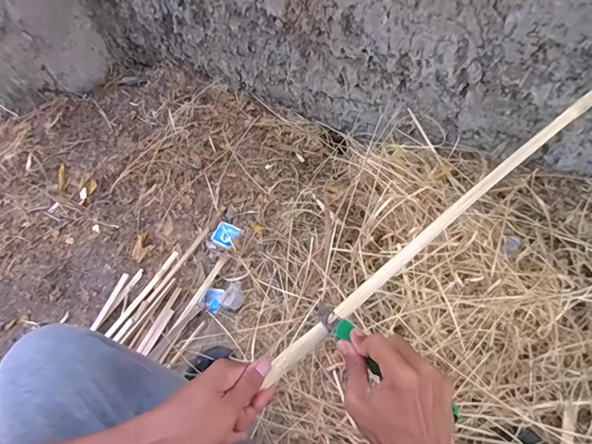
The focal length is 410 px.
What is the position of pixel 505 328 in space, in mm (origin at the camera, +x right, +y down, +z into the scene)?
(392, 200, 750)

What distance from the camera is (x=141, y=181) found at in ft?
3.647

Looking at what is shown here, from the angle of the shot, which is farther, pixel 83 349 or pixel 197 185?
pixel 197 185

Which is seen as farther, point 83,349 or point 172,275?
point 172,275

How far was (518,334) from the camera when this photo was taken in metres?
0.751

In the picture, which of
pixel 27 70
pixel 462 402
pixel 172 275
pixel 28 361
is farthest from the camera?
pixel 27 70

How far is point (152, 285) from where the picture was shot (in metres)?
0.993

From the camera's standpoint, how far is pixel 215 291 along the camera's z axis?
98.1 cm

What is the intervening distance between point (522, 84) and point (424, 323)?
1.764 ft

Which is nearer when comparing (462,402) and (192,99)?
(462,402)

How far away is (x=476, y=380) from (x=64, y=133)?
4.025 feet

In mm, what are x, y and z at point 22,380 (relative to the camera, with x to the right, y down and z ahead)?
(-263, 152, 395)

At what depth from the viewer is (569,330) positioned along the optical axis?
0.788 meters

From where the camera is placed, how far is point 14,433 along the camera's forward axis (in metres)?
0.385

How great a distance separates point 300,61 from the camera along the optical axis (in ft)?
3.372

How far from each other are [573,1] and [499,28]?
123mm

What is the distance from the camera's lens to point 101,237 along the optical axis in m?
1.062

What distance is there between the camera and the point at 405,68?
0.921 m

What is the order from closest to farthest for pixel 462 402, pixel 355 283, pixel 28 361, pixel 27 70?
pixel 28 361 → pixel 462 402 → pixel 355 283 → pixel 27 70

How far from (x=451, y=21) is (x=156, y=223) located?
2.713ft

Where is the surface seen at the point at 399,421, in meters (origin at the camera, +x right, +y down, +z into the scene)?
(0.089, 0.173, 0.348)

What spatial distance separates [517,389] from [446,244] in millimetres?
295

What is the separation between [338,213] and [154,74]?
0.726m
